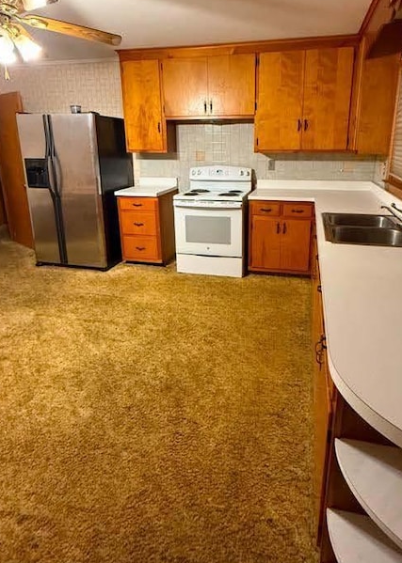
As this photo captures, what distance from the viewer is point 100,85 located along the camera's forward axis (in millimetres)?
3822

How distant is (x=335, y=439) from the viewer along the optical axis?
0.94 m

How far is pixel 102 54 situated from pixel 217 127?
1.49m

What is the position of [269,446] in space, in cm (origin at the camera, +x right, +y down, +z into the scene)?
(32, 75, 169)

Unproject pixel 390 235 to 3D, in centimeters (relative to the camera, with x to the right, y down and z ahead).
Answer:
(115, -29, 200)

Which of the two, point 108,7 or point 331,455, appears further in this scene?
point 108,7

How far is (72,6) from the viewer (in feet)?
7.20

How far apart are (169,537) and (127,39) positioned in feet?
11.9

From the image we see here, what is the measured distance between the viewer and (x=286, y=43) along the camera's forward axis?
2.93 meters

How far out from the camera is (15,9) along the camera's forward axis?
5.71 feet

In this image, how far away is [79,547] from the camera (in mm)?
1348

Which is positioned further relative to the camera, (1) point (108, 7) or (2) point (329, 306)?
(1) point (108, 7)

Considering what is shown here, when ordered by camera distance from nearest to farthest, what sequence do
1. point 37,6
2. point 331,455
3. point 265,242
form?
point 331,455
point 37,6
point 265,242

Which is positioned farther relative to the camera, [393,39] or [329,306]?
[393,39]

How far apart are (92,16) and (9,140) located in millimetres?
2428

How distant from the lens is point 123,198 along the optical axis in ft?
12.0

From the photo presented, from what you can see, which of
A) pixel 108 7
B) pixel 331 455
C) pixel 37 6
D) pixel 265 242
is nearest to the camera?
pixel 331 455

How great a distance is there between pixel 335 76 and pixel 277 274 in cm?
199

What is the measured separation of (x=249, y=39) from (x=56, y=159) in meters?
2.24

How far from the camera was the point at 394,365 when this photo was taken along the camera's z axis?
2.67 ft

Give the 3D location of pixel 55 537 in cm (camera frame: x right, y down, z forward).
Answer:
(-52, 90, 138)

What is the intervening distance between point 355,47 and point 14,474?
3.87 m

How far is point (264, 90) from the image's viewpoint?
123 inches
